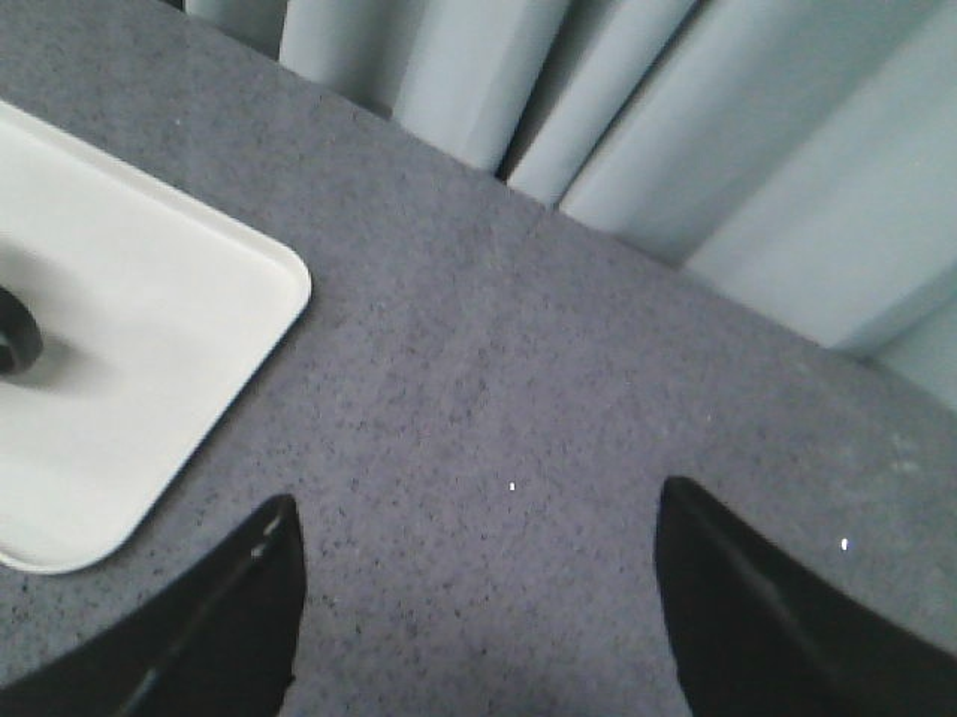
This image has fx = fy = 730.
fingertips to the mug along approach axis = 21 centimetres
the mug side relative to gripper (left/right) = left
